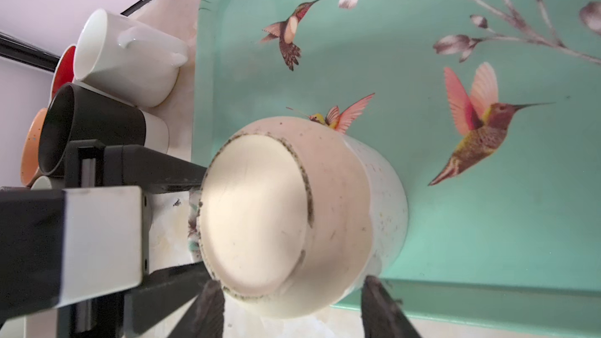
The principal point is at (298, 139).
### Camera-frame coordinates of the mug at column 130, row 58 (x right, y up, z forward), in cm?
(-17.1, 7.4, 30.1)

